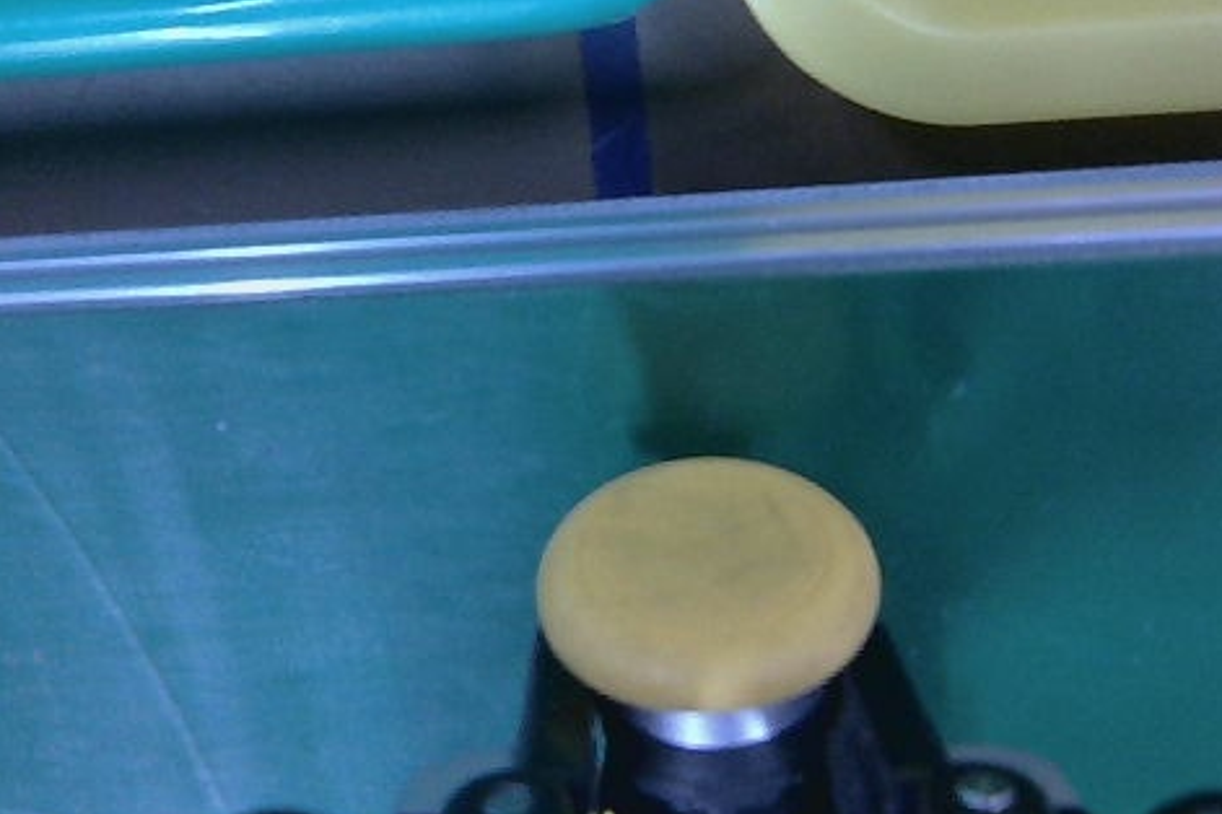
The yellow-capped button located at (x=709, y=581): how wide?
The yellow-capped button located at (x=709, y=581) is approximately 3.9 centimeters in width.
